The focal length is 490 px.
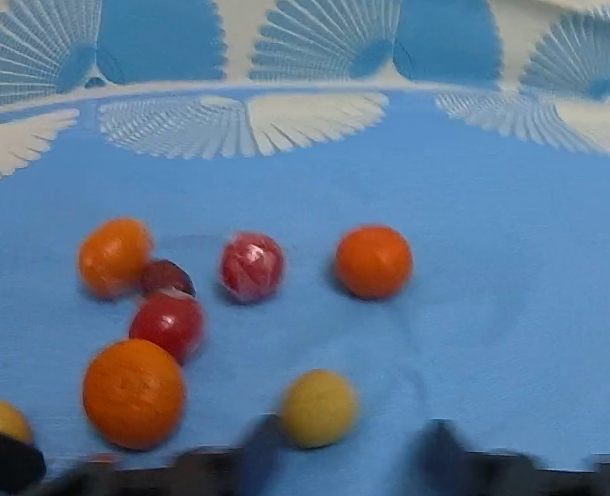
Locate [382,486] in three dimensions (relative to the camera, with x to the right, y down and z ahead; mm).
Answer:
(23, 72, 135)

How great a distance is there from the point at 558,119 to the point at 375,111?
188 millimetres

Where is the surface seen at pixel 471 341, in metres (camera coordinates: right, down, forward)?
(0.067, 0.037, 0.187)

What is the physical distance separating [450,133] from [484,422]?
289 millimetres

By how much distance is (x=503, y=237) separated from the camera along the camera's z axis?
0.835ft

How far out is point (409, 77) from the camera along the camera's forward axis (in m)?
0.499

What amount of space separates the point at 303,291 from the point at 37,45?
42.1 centimetres

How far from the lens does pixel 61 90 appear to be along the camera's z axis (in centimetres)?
45.0

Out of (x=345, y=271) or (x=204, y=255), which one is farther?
(x=204, y=255)

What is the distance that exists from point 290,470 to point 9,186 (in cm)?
33.2

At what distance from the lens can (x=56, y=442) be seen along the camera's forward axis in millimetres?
151

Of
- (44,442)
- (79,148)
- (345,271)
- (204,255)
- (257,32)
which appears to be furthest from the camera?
(257,32)

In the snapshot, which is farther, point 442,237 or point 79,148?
point 79,148

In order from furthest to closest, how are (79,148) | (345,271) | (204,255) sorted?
(79,148), (204,255), (345,271)

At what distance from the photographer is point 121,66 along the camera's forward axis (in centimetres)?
45.4

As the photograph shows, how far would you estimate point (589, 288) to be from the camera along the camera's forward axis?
0.215m

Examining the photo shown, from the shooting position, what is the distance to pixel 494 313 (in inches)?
7.94

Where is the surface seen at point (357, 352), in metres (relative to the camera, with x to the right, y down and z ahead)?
(0.020, 0.040, 0.185)

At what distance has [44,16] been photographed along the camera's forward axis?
0.417 metres

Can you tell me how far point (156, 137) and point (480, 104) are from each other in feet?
1.013

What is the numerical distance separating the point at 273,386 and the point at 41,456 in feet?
0.282

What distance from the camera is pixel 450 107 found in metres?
0.443

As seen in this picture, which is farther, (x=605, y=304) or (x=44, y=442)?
(x=605, y=304)
